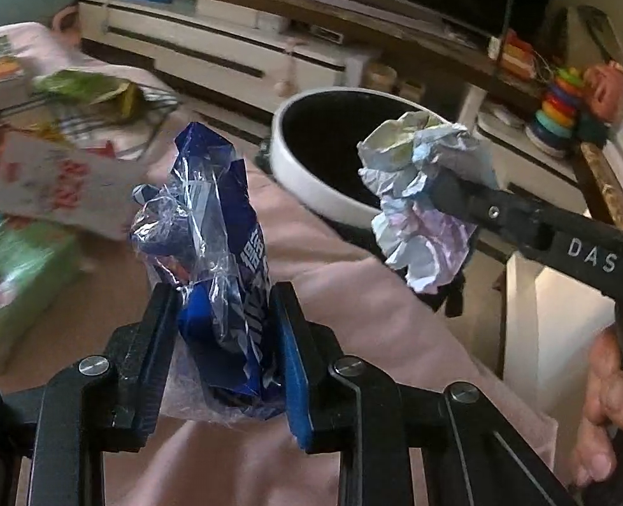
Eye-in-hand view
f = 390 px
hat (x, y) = Can't see any hat
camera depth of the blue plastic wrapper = 112 millimeters
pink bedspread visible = 1
